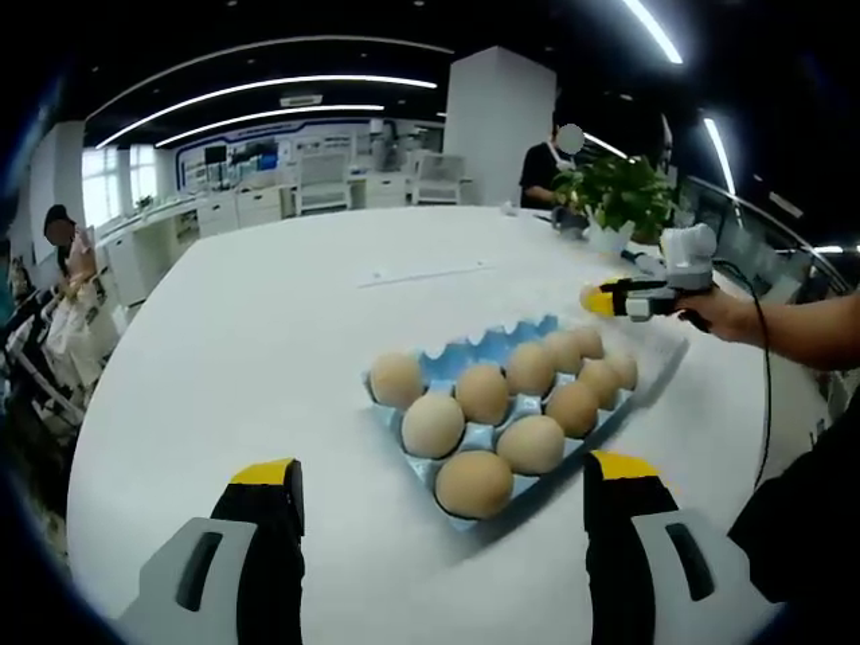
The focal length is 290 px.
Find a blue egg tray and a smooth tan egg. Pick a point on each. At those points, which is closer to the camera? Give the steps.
Blue egg tray: pixel (440, 370), depth ≈ 25.3 cm
Smooth tan egg: pixel (434, 422), depth ≈ 17.2 cm
Compare the depths: 17.2 < 25.3
Answer: smooth tan egg
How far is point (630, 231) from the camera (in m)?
0.678
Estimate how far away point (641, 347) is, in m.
0.342
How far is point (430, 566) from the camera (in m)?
0.128
